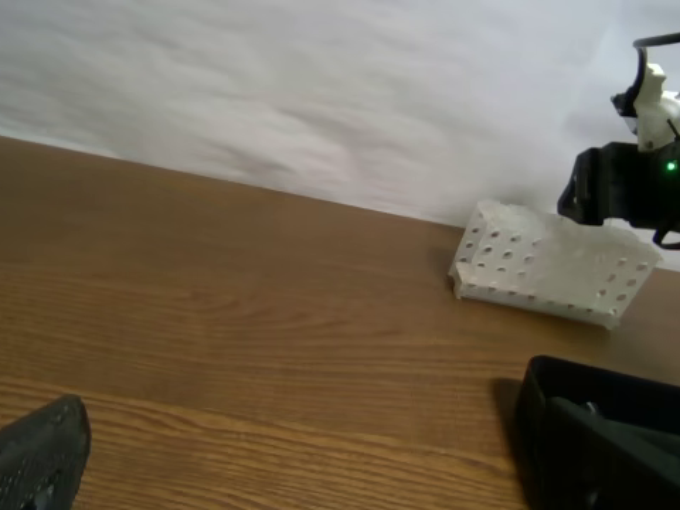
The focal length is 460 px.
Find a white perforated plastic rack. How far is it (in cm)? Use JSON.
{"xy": [537, 262], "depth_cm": 46.1}
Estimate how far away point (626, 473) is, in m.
0.068
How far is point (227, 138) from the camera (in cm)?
60.4
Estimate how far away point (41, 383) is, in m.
0.298
